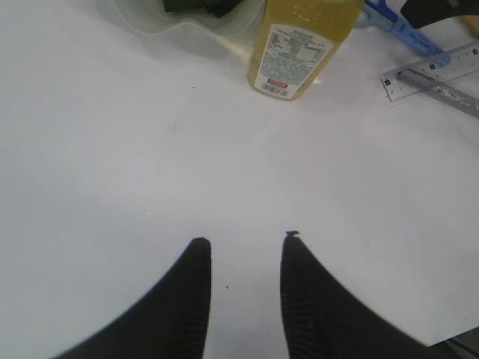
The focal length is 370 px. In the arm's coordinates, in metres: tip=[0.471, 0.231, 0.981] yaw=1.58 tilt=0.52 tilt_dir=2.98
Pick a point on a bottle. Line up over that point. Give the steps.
Bottle: at (299, 45)
Where the gripper would land: (219, 236)
Offset right in the image ≈ 0.047 m
Offset up in the image ≈ 0.132 m
Image right, in the arm's axes = (cos(yaw), sin(yaw)) = (cos(1.58), sin(1.58)) = (-0.009, 1.000)
Image up, in the arm's axes = (-sin(yaw), cos(yaw)) = (-1.000, -0.009)
Move = offset right × image right + offset up × image up = 0.047 × (-0.009, 1.000) + 0.132 × (-1.000, -0.009) = (-0.132, 0.046) m
New position = tip + move = (0.471, 0.231) + (-0.132, 0.046) = (0.339, 0.277) m
Length of the move = √((-0.132)² + 0.046²) = 0.140 m
Already lined up (within 0.02 m)? 0.140 ≥ 0.02, so no
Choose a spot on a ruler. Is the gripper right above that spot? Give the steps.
Ruler: at (430, 72)
Where the gripper would land: (219, 236)
Offset right in the image ≈ 0.210 m
Offset up in the image ≈ 0.164 m
Image right, in the arm's axes = (cos(yaw), sin(yaw)) = (cos(1.58), sin(1.58)) = (-0.009, 1.000)
Image up, in the arm's axes = (-sin(yaw), cos(yaw)) = (-1.000, -0.009)
Move = offset right × image right + offset up × image up = 0.210 × (-0.009, 1.000) + 0.164 × (-1.000, -0.009) = (-0.166, 0.209) m
New position = tip + move = (0.471, 0.231) + (-0.166, 0.209) = (0.305, 0.440) m
Length of the move = √((-0.166)² + 0.209²) = 0.267 m
Lined up (within 0.02 m)? 0.267 ≥ 0.02, so no
